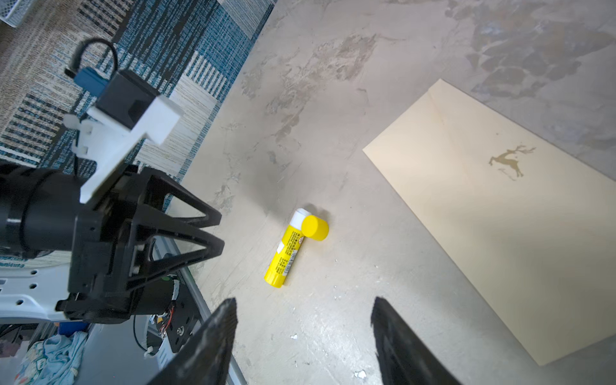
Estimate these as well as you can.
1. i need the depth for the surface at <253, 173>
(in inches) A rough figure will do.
16in or so.
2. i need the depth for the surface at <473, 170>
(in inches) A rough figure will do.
8in or so.
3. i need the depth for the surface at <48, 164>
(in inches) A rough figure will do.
19in or so.
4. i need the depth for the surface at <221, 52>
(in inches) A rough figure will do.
25in or so.
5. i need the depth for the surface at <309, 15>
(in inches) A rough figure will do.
19in or so.
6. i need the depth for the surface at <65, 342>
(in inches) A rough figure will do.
23in or so.
